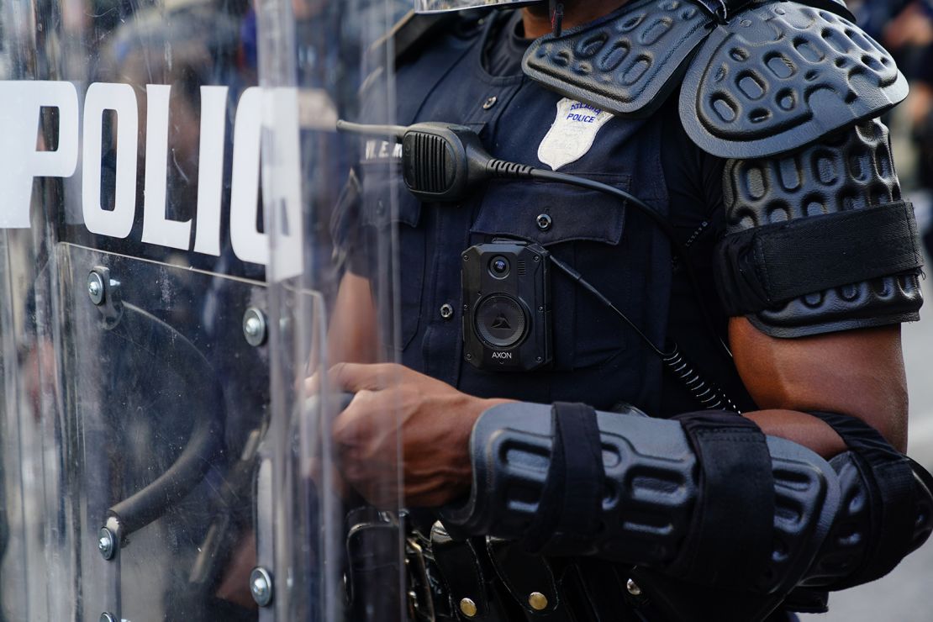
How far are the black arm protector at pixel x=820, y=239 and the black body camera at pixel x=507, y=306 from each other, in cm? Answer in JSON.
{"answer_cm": 22.8}
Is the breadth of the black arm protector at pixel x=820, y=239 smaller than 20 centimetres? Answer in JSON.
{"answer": true}
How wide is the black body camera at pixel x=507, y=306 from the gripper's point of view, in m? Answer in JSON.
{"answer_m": 0.062}
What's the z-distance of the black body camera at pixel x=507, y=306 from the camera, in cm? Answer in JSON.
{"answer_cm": 118.6}
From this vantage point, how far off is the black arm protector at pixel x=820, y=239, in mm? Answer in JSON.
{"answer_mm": 1123}
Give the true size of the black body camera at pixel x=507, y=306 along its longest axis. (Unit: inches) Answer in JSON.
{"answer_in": 3.7}
